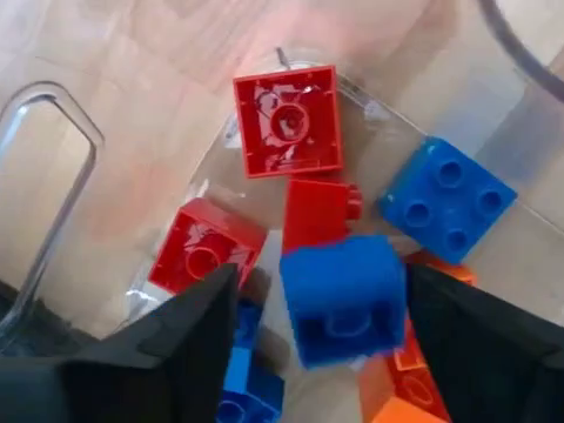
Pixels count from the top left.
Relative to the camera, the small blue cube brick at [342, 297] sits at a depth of 10 centimetres.
